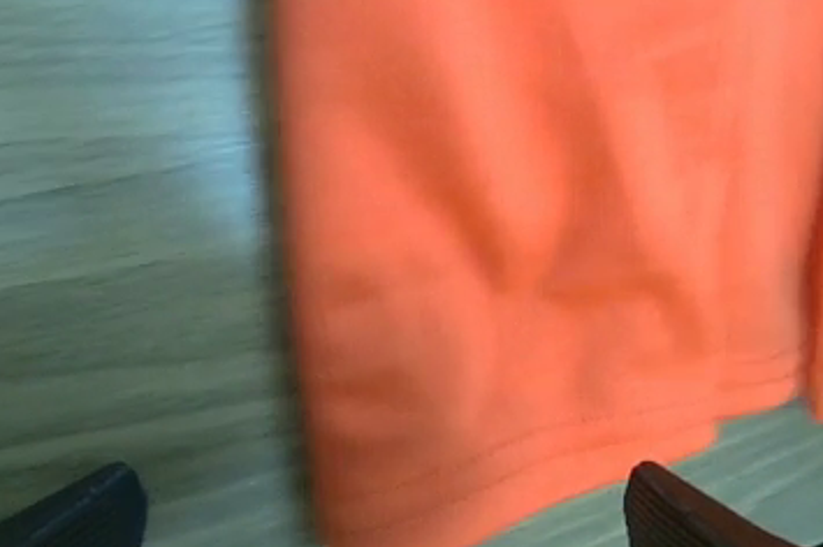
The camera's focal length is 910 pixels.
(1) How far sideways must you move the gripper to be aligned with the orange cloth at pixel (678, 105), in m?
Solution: Estimate: 0.056 m to the right.
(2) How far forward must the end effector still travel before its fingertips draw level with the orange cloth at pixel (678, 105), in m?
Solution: About 0.066 m.
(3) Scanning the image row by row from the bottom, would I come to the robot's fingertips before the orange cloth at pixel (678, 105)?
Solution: Yes.
